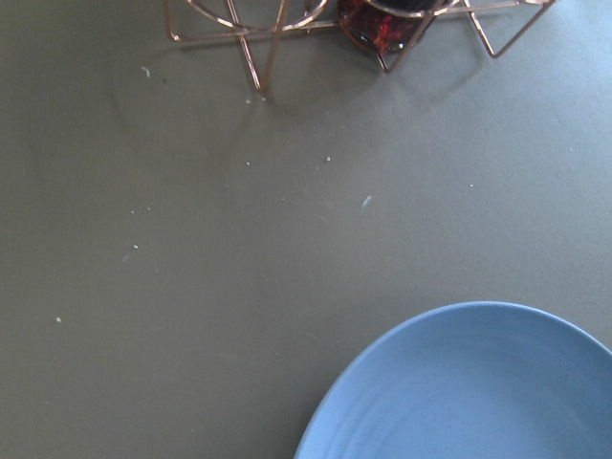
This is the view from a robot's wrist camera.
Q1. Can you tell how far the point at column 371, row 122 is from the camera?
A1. 286 mm

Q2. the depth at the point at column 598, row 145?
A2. 326 mm

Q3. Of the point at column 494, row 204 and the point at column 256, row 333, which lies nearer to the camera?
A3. the point at column 256, row 333

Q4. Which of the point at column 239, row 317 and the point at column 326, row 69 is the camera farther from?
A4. the point at column 326, row 69

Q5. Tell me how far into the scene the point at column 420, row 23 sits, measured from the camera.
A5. 264 mm

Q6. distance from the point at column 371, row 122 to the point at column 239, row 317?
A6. 148 mm

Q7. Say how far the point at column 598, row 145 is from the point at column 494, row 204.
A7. 108 mm

